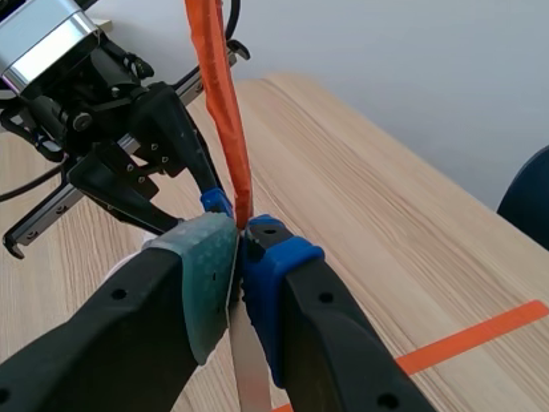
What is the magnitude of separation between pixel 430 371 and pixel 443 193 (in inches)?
10.67

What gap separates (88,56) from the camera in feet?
0.861

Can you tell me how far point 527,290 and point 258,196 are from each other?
327mm

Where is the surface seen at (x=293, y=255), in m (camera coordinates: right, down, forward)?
(0.004, 0.010, 0.103)

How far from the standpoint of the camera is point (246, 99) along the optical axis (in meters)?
0.905

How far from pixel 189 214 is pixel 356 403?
22.92 inches

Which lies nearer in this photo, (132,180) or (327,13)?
(132,180)

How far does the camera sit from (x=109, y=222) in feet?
2.076

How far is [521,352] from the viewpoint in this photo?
433 millimetres

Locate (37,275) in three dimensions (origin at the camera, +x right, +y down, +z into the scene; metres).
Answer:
(-0.255, 0.075, 0.562)

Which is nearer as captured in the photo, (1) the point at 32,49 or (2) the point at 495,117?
(1) the point at 32,49

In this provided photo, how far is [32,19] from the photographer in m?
0.206

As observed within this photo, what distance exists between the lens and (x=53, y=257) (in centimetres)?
58.6

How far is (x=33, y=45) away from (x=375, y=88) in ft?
3.067

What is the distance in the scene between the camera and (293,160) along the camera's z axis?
0.725 metres

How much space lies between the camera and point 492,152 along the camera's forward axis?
102.4 cm

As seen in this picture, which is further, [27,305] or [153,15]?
[153,15]

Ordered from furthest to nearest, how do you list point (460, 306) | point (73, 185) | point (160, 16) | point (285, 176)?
1. point (160, 16)
2. point (285, 176)
3. point (460, 306)
4. point (73, 185)

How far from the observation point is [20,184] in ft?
2.368

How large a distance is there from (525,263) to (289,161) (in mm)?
335

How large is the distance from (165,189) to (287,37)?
559 millimetres

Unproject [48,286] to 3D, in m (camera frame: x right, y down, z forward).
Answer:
(-0.237, 0.085, 0.546)

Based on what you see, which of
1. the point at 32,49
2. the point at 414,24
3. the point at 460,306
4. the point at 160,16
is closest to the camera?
the point at 32,49
